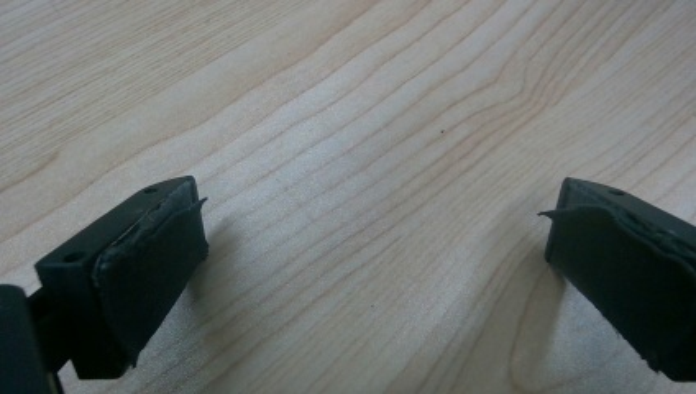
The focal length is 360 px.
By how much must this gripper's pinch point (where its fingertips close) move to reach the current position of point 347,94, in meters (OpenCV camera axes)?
(-0.010, -0.036, 0.005)

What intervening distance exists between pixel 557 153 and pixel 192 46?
12.6 centimetres

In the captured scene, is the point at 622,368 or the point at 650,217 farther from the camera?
the point at 622,368

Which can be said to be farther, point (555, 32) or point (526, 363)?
point (555, 32)

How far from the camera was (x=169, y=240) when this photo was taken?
0.236ft

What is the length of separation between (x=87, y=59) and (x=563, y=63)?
164 mm

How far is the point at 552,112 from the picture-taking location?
11.4 centimetres

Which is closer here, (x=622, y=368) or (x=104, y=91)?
(x=622, y=368)

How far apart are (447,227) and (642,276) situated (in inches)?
1.74

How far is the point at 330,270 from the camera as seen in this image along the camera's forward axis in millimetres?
94

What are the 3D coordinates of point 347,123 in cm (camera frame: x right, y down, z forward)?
(0.0, -2.3, 11.2)

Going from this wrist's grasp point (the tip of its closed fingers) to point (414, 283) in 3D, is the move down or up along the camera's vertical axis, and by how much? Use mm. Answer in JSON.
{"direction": "down", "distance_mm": 20}

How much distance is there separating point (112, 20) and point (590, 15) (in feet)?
0.574

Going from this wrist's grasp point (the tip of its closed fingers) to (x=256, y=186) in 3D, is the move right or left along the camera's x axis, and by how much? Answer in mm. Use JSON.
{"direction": "left", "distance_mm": 36}

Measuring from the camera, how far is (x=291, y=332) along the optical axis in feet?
0.290

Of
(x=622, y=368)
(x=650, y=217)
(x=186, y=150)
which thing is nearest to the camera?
(x=650, y=217)

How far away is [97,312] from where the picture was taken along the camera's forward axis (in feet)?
0.178

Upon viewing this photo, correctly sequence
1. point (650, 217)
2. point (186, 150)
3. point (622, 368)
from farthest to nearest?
point (186, 150) → point (622, 368) → point (650, 217)

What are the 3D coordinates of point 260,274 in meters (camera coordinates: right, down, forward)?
(-0.023, 0.020, 0.094)

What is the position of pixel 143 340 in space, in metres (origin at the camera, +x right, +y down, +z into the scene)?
(-0.037, 0.026, 0.063)

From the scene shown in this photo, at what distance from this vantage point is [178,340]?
88 mm

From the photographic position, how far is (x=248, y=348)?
8.7 centimetres

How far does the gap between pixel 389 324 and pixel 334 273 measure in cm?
1.9

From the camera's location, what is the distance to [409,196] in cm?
10.3

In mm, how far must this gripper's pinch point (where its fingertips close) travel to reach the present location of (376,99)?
34

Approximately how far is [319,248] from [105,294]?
5.2 centimetres

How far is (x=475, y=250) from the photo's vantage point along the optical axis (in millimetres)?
96
